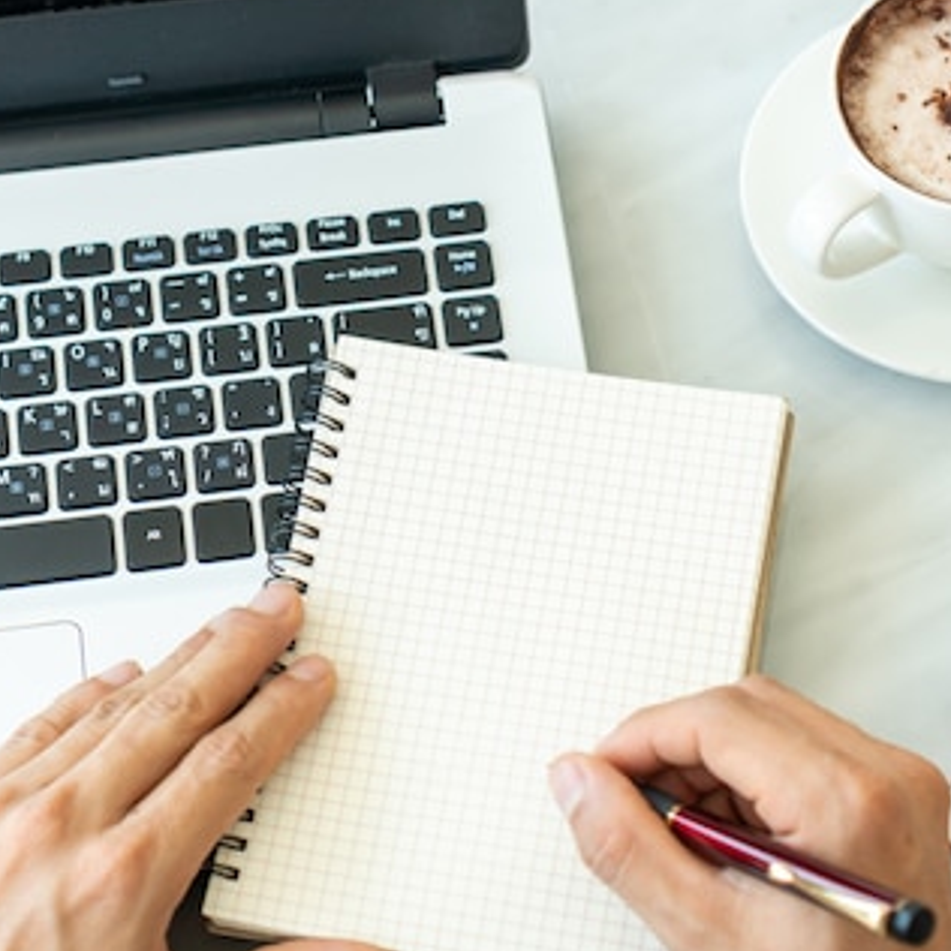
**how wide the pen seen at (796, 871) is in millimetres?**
10 millimeters.

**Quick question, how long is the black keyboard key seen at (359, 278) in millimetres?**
42 millimeters.

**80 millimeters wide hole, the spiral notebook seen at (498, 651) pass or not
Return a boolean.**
False

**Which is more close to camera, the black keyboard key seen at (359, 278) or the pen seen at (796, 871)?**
The pen.

